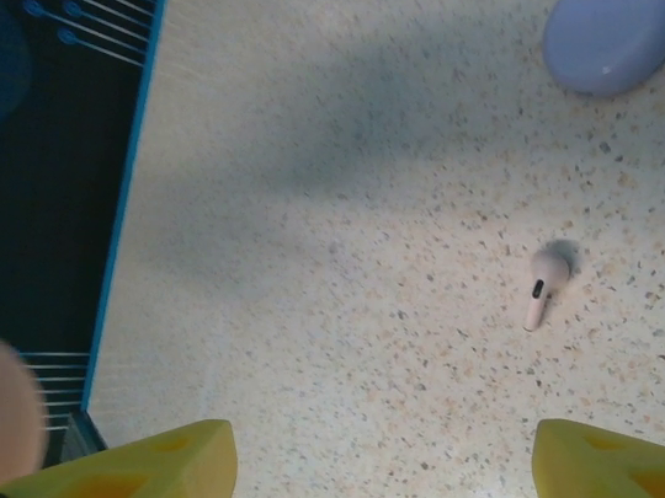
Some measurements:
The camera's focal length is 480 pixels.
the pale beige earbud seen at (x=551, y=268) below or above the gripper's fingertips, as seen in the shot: Above.
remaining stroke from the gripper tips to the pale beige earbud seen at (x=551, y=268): 10 centimetres.
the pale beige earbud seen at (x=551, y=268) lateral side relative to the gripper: Right.
